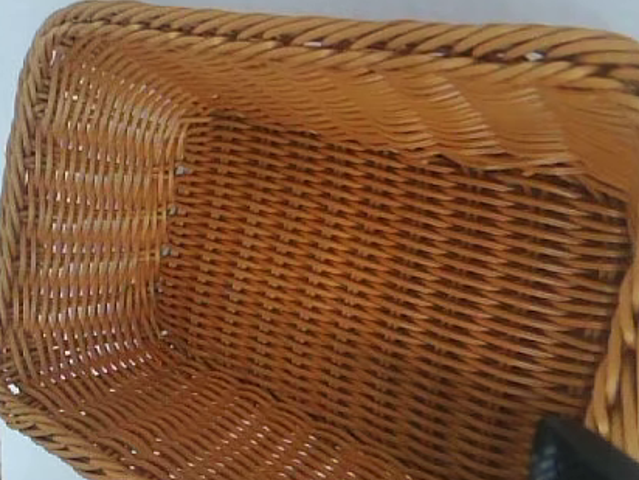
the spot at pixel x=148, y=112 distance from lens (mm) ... 381
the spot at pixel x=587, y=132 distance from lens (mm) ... 229
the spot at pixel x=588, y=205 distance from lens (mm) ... 284
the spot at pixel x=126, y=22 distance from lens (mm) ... 307
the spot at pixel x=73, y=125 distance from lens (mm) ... 359
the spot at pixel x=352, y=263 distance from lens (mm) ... 341
